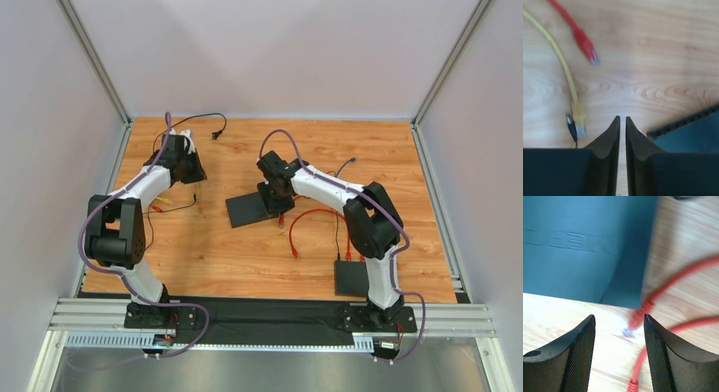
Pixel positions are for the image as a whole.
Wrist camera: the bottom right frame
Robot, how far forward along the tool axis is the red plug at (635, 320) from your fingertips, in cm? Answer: The red plug at (635, 320) is 1.2 centimeters ahead.
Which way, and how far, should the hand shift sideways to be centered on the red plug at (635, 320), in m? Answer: 0.014 meters to the right or so.
